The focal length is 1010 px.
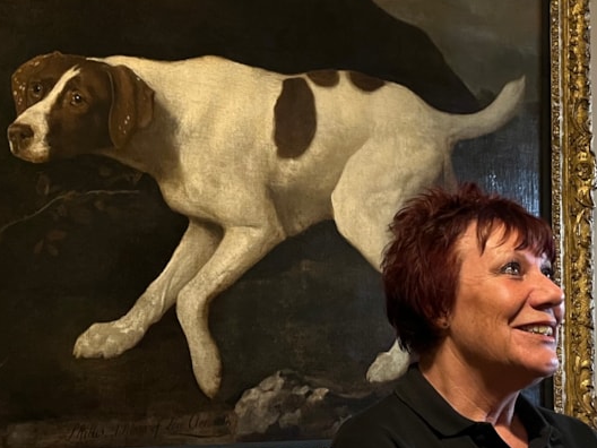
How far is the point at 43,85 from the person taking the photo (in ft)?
6.08

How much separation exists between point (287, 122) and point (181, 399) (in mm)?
630

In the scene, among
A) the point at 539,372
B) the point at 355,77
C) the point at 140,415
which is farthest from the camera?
the point at 355,77

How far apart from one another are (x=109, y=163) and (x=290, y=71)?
0.49 metres

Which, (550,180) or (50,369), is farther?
(550,180)

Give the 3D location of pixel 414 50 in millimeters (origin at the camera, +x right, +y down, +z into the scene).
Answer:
(276, -416, 2406)

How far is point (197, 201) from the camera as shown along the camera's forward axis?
6.71 ft

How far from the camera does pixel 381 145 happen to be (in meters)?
2.32

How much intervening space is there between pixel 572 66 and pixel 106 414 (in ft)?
5.10

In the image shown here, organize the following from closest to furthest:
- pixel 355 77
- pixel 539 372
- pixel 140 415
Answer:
pixel 539 372
pixel 140 415
pixel 355 77

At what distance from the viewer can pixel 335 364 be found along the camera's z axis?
2219 mm

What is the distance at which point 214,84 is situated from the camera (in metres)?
2.09

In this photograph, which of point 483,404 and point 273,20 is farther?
point 273,20

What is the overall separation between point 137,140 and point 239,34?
0.35 metres

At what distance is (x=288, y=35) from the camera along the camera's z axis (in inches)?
86.8

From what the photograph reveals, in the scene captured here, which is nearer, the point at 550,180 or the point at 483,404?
the point at 483,404

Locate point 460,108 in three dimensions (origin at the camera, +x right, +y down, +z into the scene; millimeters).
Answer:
(394, -285, 2475)

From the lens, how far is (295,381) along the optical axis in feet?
7.06

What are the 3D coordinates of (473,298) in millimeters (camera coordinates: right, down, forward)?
(276, 115, 1636)

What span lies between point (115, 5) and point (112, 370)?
2.33ft

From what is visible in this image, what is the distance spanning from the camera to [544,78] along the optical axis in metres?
2.64

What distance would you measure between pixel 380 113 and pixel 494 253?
2.44 feet

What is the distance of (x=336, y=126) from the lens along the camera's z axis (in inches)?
88.7
